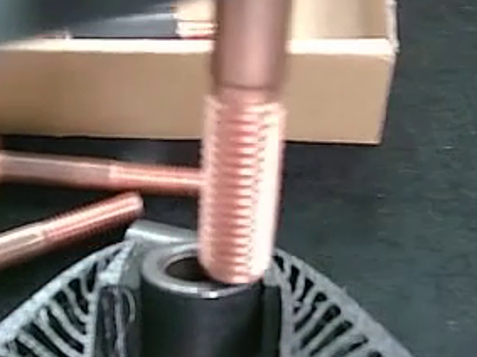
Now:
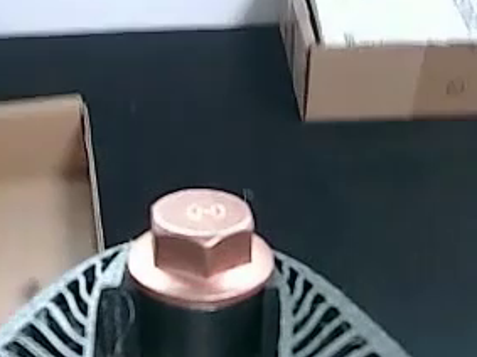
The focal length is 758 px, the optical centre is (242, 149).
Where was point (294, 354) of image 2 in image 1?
on the gripper
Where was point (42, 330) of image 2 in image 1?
on the gripper
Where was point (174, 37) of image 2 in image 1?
out of view
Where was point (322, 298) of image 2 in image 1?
on the gripper
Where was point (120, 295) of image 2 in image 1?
on the gripper
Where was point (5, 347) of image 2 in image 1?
on the gripper
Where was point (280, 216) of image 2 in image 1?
out of view
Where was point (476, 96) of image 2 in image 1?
out of view
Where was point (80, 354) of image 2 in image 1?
on the gripper
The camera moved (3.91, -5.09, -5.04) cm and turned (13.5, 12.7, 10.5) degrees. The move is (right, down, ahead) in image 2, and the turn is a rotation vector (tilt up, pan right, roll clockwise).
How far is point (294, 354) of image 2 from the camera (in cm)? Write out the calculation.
Same point in image 1: it moves with the camera, so can't triangulate
Estimated depth ≈ 10.4 cm
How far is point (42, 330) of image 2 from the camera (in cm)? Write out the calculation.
Same point in image 1: it moves with the camera, so can't triangulate
Estimated depth ≈ 10.4 cm
